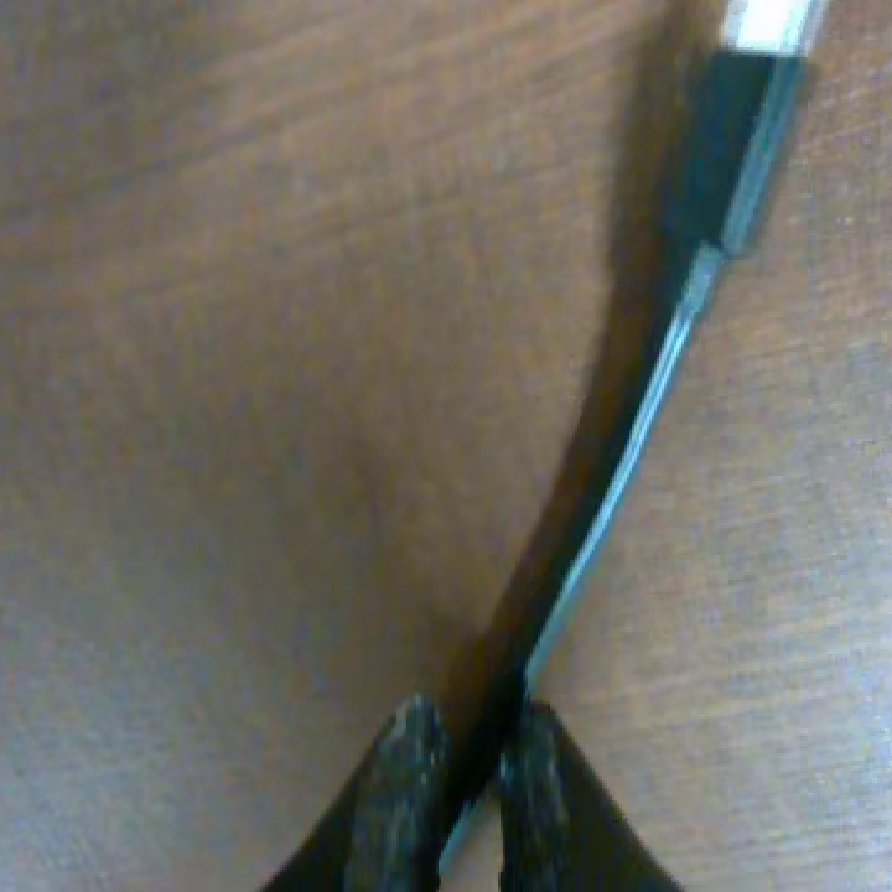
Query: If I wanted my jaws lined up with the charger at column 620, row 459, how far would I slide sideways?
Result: Probably 16 millimetres right.
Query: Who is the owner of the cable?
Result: The owner of the cable cannot be determined from the photo.
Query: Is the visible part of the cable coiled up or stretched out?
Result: The visible part of the cable is stretched out.
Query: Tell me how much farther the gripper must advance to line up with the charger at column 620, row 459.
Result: Looks like 13 millimetres.
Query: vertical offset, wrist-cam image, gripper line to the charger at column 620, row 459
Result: Nudge it 30 millimetres up.
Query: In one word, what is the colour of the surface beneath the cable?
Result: Brown
